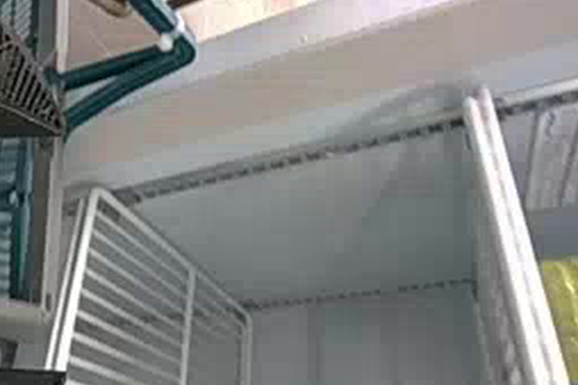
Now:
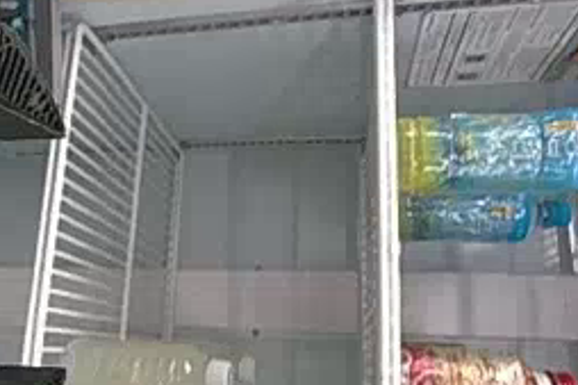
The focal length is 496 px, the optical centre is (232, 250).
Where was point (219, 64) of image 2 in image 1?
[271, 213]
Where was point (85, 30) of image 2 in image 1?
[101, 194]
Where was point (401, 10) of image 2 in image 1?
[504, 113]
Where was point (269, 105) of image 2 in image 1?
[343, 253]
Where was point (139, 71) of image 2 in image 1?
[179, 232]
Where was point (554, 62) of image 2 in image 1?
out of view
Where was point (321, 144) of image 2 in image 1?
[418, 290]
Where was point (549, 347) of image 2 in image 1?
out of view
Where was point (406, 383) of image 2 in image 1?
out of view
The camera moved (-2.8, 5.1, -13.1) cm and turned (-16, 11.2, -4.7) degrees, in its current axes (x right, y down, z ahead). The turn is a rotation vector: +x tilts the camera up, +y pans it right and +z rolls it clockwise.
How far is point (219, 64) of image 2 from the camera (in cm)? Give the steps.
Match in image 1: (271, 213)
Lens distortion: small
With the camera's turn undone = (271, 213) rotated by (16, -11.2, 4.7) degrees = (182, 66)
Disparity in x = 182 − 219 = -37 px
Pixels from centre = 182 − 232 = -50 px
Depth = (focal length × move right − pixels from centre × move ahead) / disparity = (496 × (-2.8) − (-50) × (-13.1)) / (-37) = (-1388.8 − 655) / (-37) = -2043.8 / (-37) = 55.2 cm
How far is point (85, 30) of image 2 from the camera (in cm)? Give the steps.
Match in image 1: (101, 194)
Lens distortion: small
With the camera's turn undone = (101, 194) rotated by (16, -11.2, 4.7) degrees = (-14, 17)
Disparity in x = -14 − 85 = -99 px
Pixels from centre = -14 − 232 = -246 px
Depth = (focal length × move right − pixels from centre × move ahead) / disparity = (496 × (-2.8) − (-246) × (-13.1)) / (-99) = (-1388.8 − 3222.6) / (-99) = -4611.4 / (-99) = 46.6 cm
